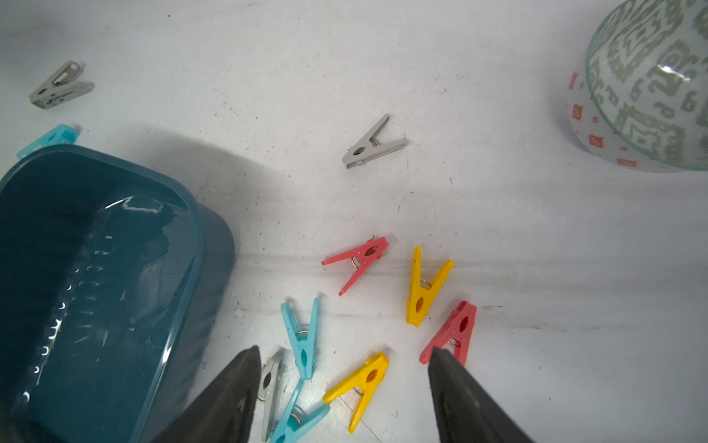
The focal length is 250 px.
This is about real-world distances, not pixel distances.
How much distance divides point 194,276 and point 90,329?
15.1 cm

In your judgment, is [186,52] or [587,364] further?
[186,52]

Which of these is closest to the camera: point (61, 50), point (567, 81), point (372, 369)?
point (372, 369)

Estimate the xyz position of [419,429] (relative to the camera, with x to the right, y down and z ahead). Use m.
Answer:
(0.055, 0.145, 0.186)

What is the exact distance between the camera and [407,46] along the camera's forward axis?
24.0 centimetres

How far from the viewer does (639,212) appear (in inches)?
7.86

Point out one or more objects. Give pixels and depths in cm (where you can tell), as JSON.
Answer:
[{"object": "dark teal storage box", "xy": [96, 268], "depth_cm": 22.2}, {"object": "yellow clothespin", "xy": [362, 386], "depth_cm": 18.3}, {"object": "green-patterned bowl", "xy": [651, 87]}]

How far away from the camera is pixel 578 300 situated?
0.630 ft

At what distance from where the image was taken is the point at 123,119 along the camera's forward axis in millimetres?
249

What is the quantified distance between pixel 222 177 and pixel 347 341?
17.6 cm

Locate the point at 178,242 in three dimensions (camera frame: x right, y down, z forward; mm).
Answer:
(-149, 18, 220)

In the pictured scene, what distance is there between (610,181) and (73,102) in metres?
0.51

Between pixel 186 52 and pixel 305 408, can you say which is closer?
pixel 305 408

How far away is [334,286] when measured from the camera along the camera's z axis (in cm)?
20.7

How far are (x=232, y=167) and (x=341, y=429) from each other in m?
0.22

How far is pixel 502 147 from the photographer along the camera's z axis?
217 mm

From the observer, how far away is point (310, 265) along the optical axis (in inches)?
8.32

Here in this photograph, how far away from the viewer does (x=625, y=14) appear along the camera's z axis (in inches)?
6.68
